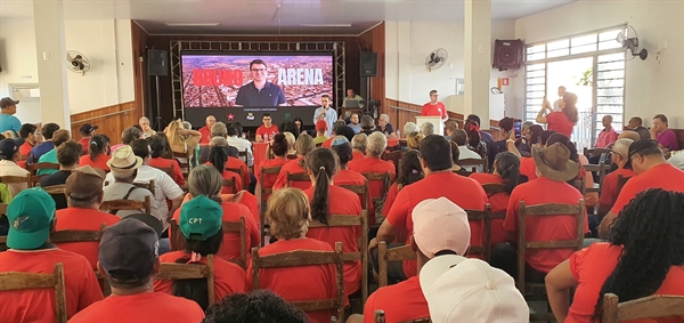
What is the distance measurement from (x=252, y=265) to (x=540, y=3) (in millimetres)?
11018

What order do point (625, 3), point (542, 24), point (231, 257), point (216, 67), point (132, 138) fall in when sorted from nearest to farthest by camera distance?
point (231, 257) < point (132, 138) < point (625, 3) < point (542, 24) < point (216, 67)

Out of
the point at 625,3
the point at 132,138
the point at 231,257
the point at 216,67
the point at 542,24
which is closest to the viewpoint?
the point at 231,257

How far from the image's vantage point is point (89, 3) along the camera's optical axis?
10.8 m

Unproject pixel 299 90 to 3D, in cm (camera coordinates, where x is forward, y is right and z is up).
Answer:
(1573, -119, 197)

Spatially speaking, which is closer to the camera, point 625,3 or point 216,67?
point 625,3

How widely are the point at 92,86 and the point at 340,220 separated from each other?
11800mm

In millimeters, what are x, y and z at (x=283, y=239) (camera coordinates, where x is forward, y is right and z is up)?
(2631, -273, -361)

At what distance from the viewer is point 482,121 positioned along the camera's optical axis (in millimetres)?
9602

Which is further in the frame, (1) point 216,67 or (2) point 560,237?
(1) point 216,67

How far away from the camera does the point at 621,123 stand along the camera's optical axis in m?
10.3

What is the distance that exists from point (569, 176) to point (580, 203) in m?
0.38

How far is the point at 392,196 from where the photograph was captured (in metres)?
4.07

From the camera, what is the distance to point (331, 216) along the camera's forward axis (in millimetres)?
3139

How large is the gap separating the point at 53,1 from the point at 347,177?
7.10m

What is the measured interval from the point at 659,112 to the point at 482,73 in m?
2.88

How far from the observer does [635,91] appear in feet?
32.1

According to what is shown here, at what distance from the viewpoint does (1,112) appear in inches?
342

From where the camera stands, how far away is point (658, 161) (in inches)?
147

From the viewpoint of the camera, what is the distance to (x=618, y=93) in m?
10.4

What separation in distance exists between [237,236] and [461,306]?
2.09m

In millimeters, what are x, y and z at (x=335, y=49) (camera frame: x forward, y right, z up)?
(16047, -178, 3169)

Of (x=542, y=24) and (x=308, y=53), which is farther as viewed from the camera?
(x=308, y=53)
